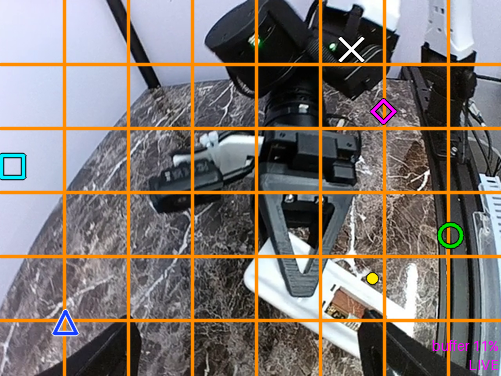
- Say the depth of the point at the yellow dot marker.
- Close to 26.7 cm.
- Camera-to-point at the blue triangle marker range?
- It's about 31.5 cm away.
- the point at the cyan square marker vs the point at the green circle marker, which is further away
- I think the point at the cyan square marker.
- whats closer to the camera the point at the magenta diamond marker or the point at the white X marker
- The point at the white X marker is closest.
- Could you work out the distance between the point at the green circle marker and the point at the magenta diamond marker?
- Best guess: 25.7 cm.
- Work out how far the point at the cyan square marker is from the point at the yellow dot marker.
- About 67.1 cm apart.
